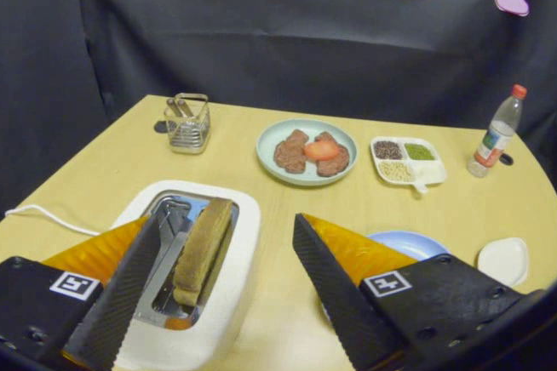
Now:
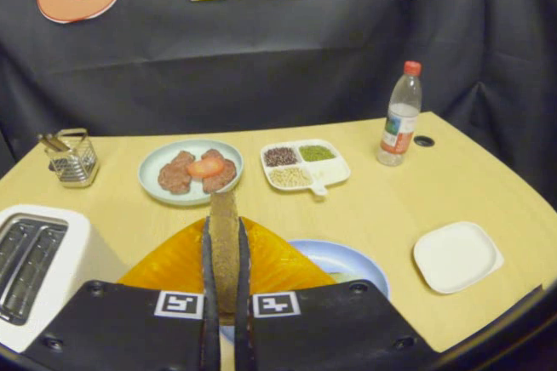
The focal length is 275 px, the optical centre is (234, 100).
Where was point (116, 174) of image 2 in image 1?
[228, 144]
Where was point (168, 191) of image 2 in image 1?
[283, 169]
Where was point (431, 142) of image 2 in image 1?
[510, 161]
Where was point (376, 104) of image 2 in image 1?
[470, 114]
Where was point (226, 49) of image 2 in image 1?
[349, 36]
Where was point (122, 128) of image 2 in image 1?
[229, 98]
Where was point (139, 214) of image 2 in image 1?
[254, 189]
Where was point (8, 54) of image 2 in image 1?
[114, 11]
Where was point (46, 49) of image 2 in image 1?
[159, 9]
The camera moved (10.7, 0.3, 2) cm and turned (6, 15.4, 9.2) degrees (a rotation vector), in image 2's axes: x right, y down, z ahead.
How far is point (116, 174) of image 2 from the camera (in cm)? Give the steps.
Same point in image 1: (228, 144)
Lens distortion: too large to triangulate
Depth by eye ~ 51.2 cm
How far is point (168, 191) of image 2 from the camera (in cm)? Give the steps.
Same point in image 1: (283, 169)
Lens distortion: too large to triangulate
Depth by eye ~ 45.2 cm
